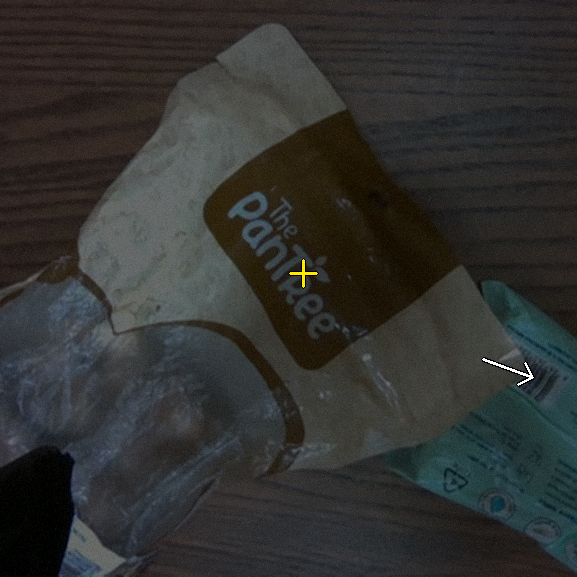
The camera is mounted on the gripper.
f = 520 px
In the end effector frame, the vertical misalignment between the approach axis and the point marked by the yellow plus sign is 0.5 centimeters up.
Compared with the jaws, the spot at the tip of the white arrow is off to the right.
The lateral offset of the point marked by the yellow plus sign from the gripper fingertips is 1.4 centimeters left.
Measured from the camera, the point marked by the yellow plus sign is 16.7 centimeters away.
